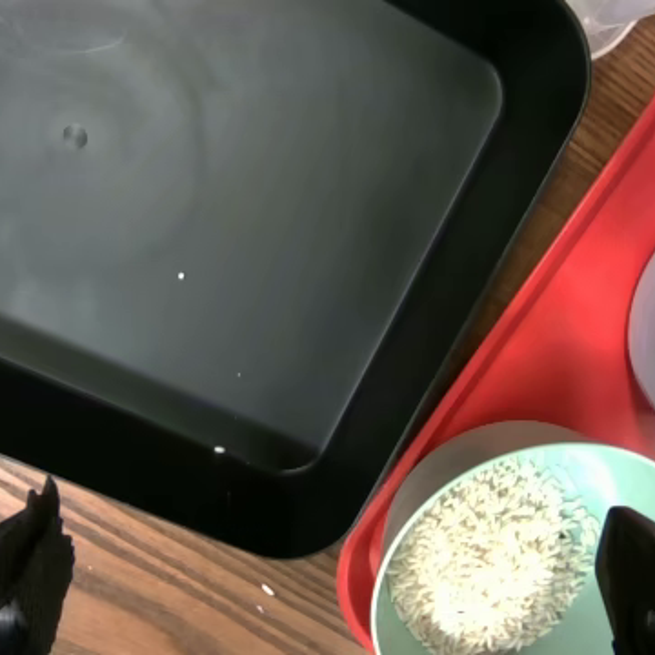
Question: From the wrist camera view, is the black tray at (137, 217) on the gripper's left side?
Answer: yes

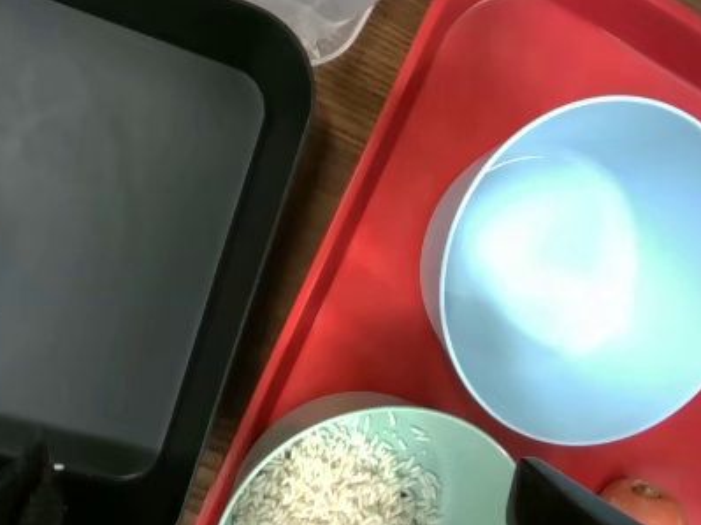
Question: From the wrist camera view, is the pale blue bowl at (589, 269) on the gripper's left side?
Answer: no

